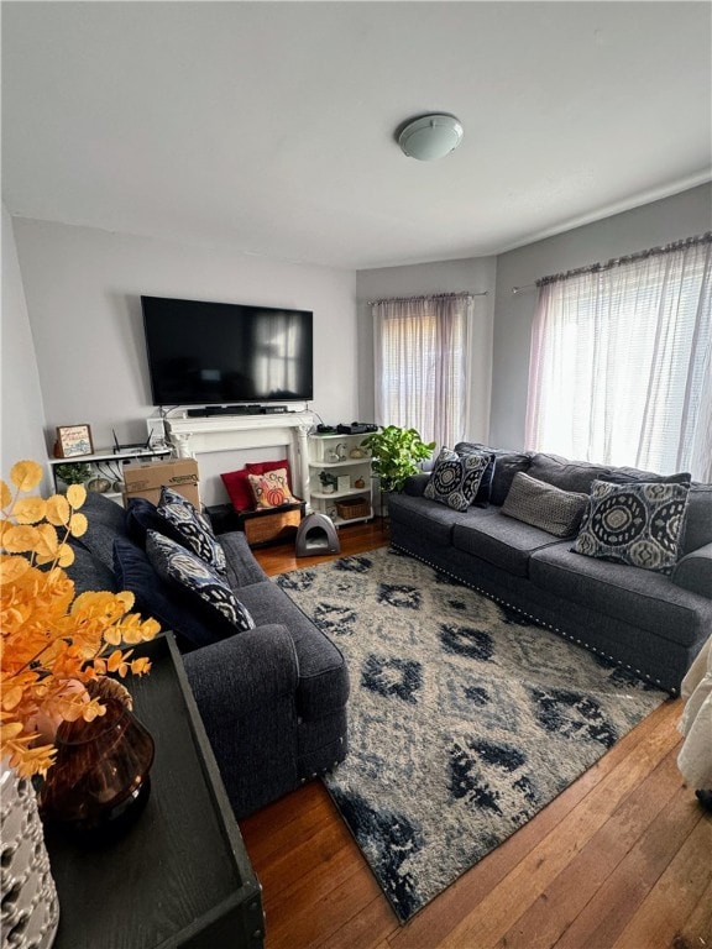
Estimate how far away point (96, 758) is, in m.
0.637
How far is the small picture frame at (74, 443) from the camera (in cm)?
278.5
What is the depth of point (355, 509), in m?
3.957
